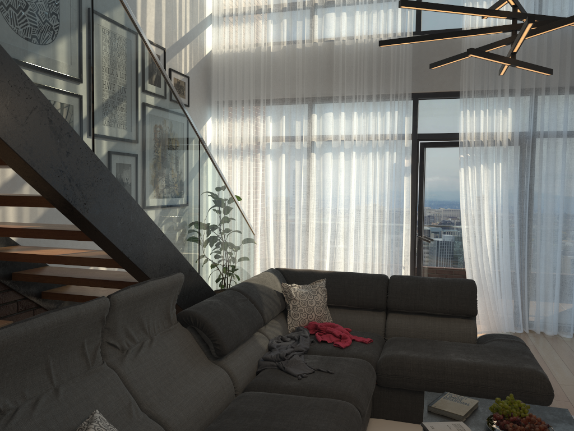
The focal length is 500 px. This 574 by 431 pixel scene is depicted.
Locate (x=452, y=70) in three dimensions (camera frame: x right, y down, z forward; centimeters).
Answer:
(175, -153, 526)

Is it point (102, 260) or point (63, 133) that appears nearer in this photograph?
point (63, 133)

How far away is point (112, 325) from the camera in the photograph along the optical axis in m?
2.14

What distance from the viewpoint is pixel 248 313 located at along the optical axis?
10.2ft

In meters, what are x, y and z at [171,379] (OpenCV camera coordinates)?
(-0.54, 0.76, 2.32)

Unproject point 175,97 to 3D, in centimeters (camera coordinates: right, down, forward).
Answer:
(-66, -69, 291)

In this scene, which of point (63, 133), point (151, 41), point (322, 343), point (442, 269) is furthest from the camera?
point (442, 269)

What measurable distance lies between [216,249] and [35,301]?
1.29 m

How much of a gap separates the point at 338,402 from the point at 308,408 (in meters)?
0.17

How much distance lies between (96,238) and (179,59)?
3450 millimetres

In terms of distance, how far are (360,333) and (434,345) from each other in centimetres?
53

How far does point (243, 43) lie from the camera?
5773 millimetres

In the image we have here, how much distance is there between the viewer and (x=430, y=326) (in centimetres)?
363

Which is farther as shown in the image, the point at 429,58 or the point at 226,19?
the point at 226,19

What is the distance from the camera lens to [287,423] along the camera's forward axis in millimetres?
2180

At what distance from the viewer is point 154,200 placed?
2736mm

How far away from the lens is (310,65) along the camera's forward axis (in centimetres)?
552

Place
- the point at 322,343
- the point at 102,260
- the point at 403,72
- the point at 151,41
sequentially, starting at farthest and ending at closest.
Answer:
the point at 403,72 > the point at 151,41 > the point at 322,343 > the point at 102,260

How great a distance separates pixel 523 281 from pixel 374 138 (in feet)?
6.87

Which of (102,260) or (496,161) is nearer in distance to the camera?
(102,260)

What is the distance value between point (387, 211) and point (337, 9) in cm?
226

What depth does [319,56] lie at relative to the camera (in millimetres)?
5500

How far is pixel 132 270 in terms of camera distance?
8.44ft
